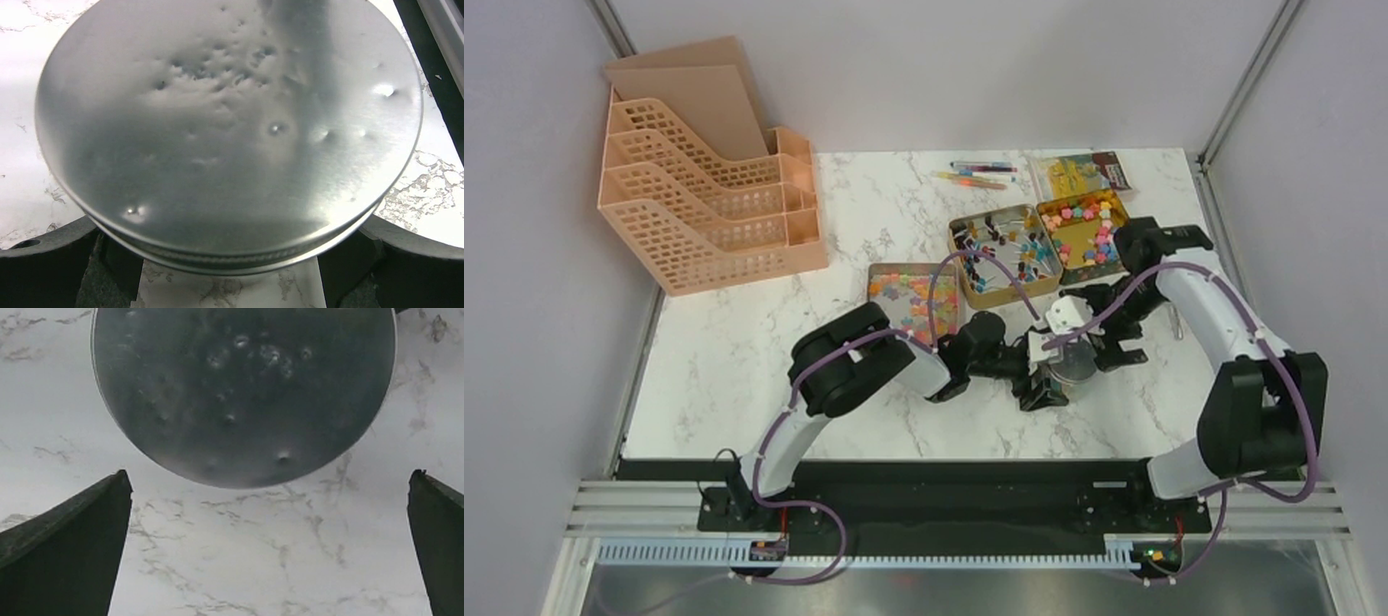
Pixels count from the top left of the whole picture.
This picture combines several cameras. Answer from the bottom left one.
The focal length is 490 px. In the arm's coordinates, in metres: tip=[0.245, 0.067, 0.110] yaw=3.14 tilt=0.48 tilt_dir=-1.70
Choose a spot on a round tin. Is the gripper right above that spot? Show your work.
Round tin: at (243, 362)
Going straight down, the gripper lands at: (267, 491)
Error right in the picture ~ -0.006 m
Error up in the picture ~ 0.041 m
Picture right, in the arm's axes = (cos(yaw), sin(yaw)) = (cos(3.14), sin(3.14)) = (-1.000, 0.002)
Picture up, in the arm's axes = (-sin(yaw), cos(yaw)) = (-0.002, -1.000)
Move = error right * picture right + error up * picture up = -0.006 * (-1.000, 0.002) + 0.041 * (-0.002, -1.000) = (0.006, -0.041) m
Goal = tip + move = (0.245, 0.067) + (0.006, -0.041) = (0.251, 0.026) m
Length of the move = sqrt(0.006**2 + (-0.041)**2) = 0.041 m
Lined up (within 0.02 m)? 0.041 >= 0.02, so no
